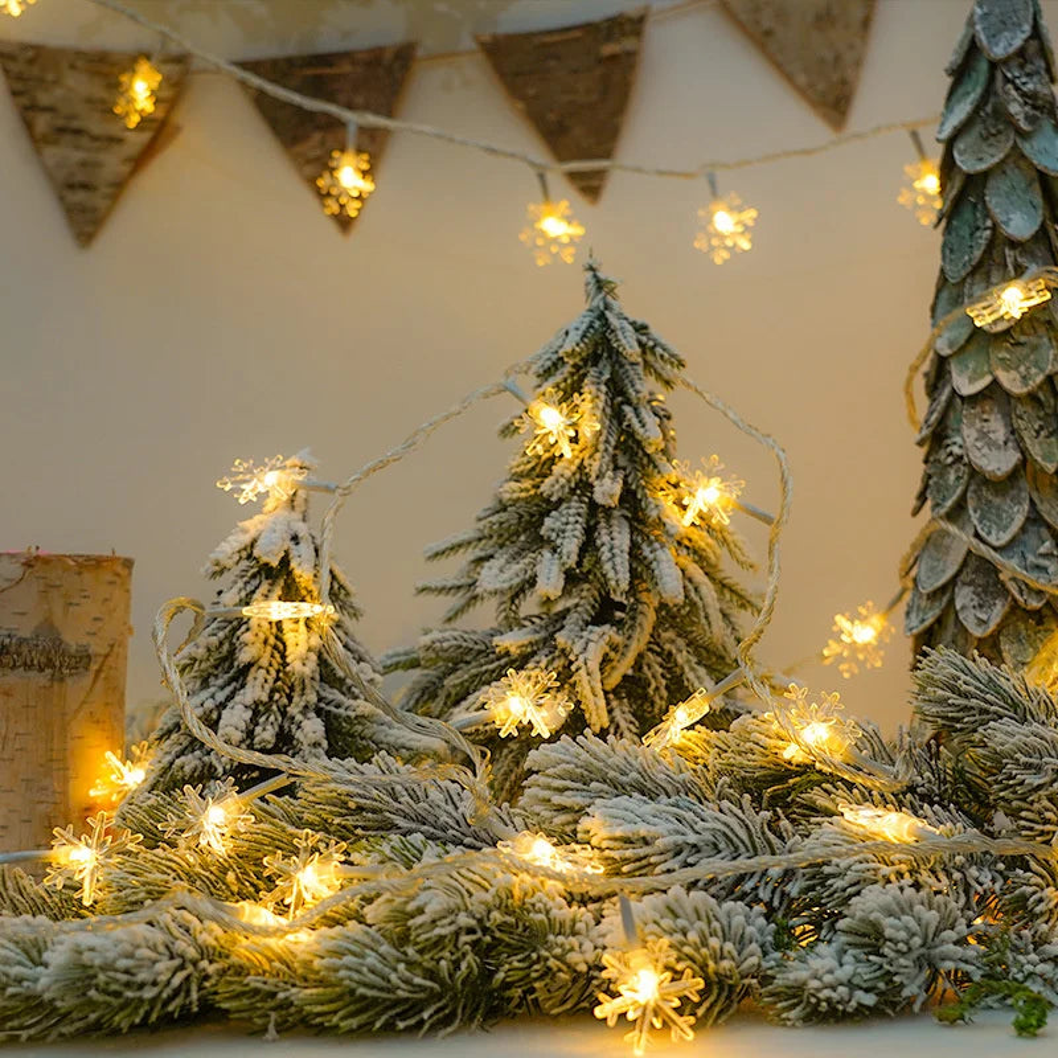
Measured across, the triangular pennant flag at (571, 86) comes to 77 mm.
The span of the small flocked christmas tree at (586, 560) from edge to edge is 141 mm.
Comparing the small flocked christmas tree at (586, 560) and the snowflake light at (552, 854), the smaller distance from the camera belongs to the snowflake light.
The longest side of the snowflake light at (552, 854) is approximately 38 mm.
